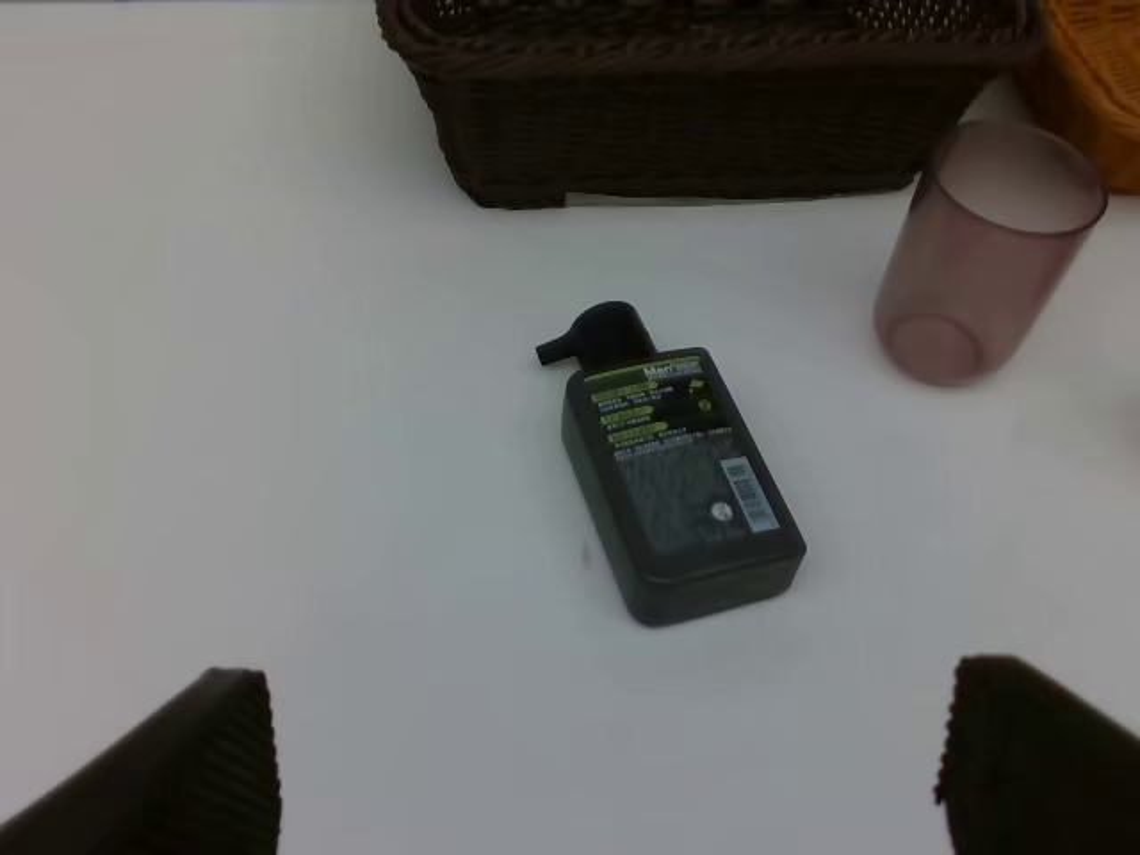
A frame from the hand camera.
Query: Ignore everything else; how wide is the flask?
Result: 6.8 cm.
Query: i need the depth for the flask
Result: 39.7 cm.
